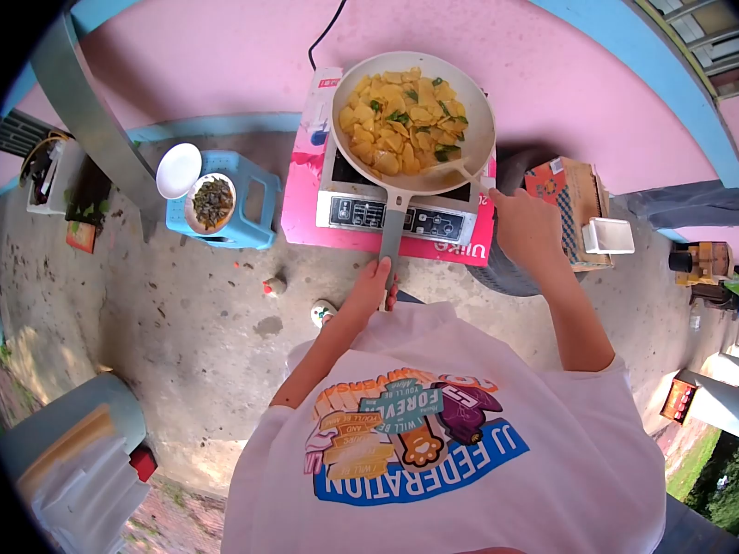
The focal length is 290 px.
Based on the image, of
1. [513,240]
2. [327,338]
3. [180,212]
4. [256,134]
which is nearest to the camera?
[513,240]

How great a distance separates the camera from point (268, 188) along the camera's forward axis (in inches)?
45.03

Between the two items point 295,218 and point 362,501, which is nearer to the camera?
point 362,501

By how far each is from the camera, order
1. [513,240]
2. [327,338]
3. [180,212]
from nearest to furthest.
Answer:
[513,240], [327,338], [180,212]

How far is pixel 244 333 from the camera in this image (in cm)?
139.5

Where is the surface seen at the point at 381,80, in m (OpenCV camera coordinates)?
(0.015, -0.426, 0.508)

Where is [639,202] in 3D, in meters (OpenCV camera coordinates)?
(2.240, -0.669, 1.513)

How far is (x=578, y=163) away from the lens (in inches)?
30.64

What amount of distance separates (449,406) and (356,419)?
0.092 metres

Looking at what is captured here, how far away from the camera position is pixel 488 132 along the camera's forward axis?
1.642 feet

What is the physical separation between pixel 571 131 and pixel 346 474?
1.417 meters

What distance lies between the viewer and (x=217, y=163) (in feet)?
2.691

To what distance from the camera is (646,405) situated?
5.696 ft

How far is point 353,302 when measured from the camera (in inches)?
16.52

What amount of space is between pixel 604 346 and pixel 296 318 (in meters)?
1.326

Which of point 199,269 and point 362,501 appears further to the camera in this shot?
point 199,269

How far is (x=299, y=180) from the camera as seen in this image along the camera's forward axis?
650mm

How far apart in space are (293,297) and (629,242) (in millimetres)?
1477

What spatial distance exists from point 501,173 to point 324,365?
977 millimetres

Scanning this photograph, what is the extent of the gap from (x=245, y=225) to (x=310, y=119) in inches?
21.23

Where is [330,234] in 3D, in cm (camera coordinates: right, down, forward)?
(-9.2, -10.1, 67.0)

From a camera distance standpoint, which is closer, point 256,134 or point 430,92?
point 430,92

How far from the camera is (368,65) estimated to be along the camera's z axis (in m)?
0.469
